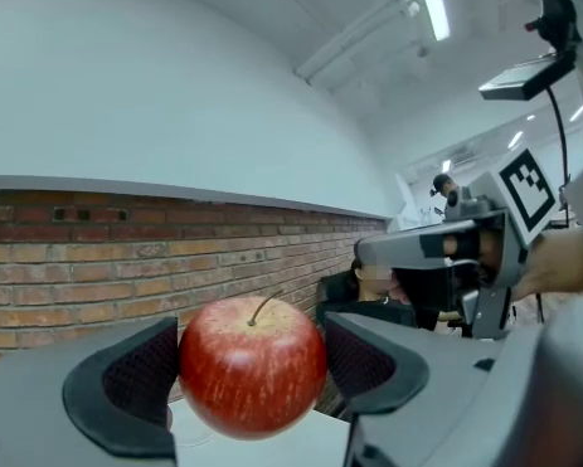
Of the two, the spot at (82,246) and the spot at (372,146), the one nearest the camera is the spot at (82,246).
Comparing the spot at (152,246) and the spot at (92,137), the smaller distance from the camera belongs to the spot at (92,137).
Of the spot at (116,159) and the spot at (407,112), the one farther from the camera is the spot at (407,112).
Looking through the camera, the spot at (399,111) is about 258.1 centimetres away.
